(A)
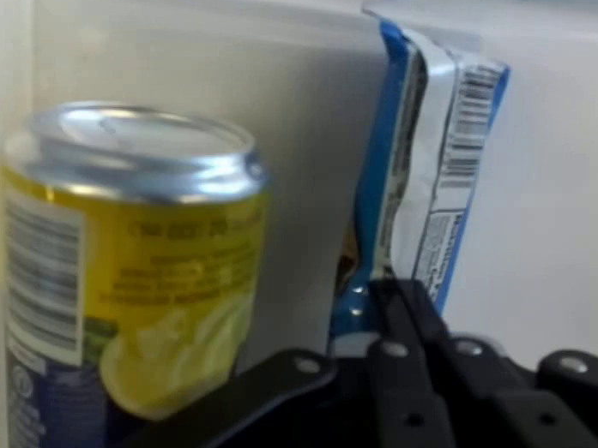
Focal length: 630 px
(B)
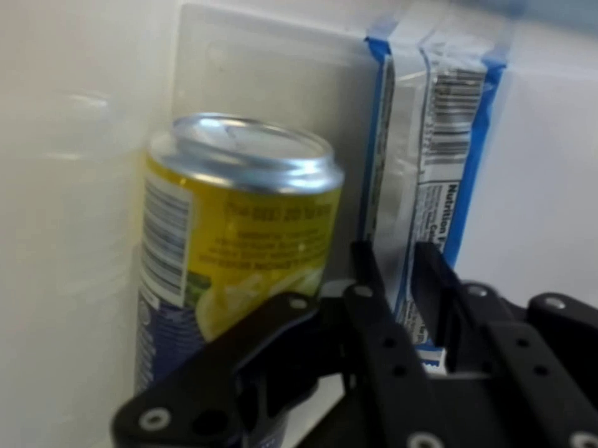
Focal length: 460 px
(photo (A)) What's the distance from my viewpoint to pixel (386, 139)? Pixel (386, 139) sits about 6.5 inches away.
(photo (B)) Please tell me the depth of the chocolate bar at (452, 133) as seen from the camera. Maybe 6.4 inches.
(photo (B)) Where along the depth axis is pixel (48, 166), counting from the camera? About 6.4 inches.
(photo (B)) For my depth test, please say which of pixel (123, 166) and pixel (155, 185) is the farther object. Farther: pixel (123, 166)
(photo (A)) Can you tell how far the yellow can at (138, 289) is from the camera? I'd estimate 4.8 inches.
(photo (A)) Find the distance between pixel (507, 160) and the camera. Around 8.2 inches.
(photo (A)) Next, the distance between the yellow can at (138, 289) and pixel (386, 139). Approximately 3.1 inches.
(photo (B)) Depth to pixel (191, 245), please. 5.0 inches, roughly.
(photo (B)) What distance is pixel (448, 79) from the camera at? About 6.1 inches.
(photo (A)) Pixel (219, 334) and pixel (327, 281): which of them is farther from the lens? Pixel (327, 281), it's more distant.
